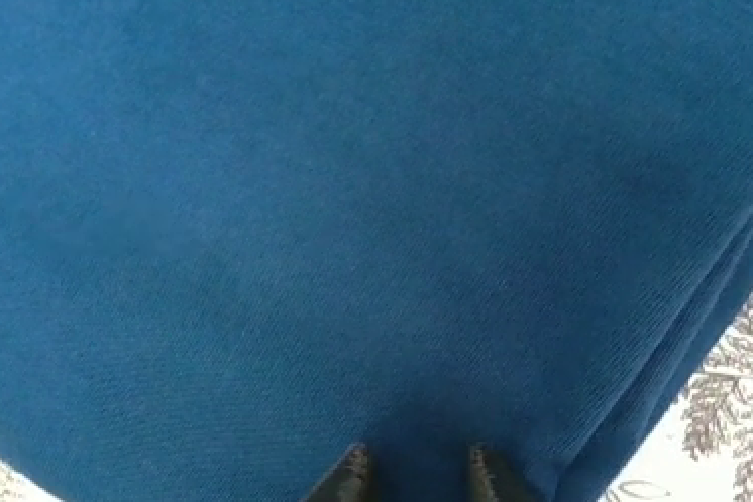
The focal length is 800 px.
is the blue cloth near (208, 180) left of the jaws yes
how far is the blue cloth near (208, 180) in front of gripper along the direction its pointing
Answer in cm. 3.4
